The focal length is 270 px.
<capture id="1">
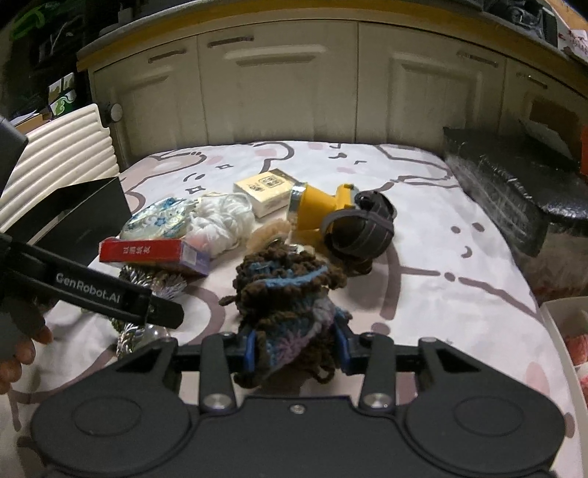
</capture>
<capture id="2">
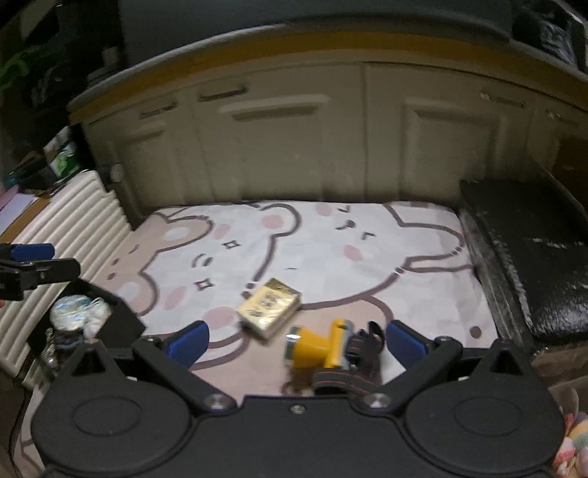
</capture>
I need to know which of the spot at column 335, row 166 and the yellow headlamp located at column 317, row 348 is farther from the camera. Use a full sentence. Given the spot at column 335, row 166 and the yellow headlamp located at column 317, row 348, the farther one from the lens is the spot at column 335, row 166.
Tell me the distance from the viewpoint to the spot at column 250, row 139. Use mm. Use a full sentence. The spot at column 250, row 139 appears at a camera distance of 516 millimeters.
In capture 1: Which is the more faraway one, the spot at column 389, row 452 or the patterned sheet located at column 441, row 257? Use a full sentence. Between the spot at column 389, row 452 and the patterned sheet located at column 441, row 257, the greater distance from the camera belongs to the patterned sheet located at column 441, row 257.
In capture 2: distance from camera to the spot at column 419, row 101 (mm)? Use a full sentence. The depth at the spot at column 419, row 101 is 400 millimeters.
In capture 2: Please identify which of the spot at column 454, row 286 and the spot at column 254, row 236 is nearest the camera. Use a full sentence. When the spot at column 454, row 286 and the spot at column 254, row 236 are compared by distance to the camera, the closer is the spot at column 454, row 286.
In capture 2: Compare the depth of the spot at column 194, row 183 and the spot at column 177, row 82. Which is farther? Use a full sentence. When the spot at column 194, row 183 and the spot at column 177, row 82 are compared by camera distance, the farther is the spot at column 194, row 183.
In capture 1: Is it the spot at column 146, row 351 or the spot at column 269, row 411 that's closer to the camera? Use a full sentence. Between the spot at column 146, row 351 and the spot at column 269, row 411, the one closer to the camera is the spot at column 269, row 411.
